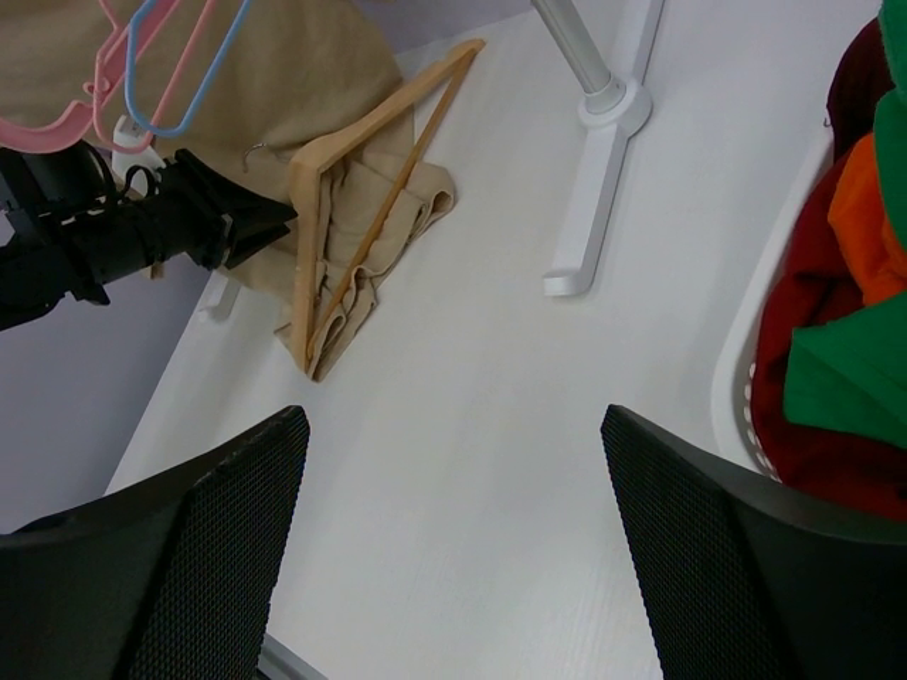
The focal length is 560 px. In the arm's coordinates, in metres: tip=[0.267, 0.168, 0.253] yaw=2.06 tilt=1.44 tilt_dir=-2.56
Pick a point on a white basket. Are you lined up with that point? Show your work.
White basket: pixel (731, 421)
Going straight down, the gripper lands at: (686, 556)
Offset right in the image ≈ 0.052 m
Offset up in the image ≈ 0.040 m
Image right, in the arm's axes = (cos(yaw), sin(yaw)) = (cos(2.06), sin(2.06)) = (-0.470, 0.883)
Image up, in the arm's axes = (-sin(yaw), cos(yaw)) = (-0.883, -0.470)
Move = offset right × image right + offset up × image up = 0.052 × (-0.470, 0.883) + 0.040 × (-0.883, -0.470) = (-0.060, 0.027) m
Goal = tip + move = (0.267, 0.168) + (-0.060, 0.027) = (0.207, 0.195) m
Length of the move = √((-0.060)² + 0.027²) = 0.066 m
Lined up (within 0.02 m)? 0.066 ≥ 0.02, so no
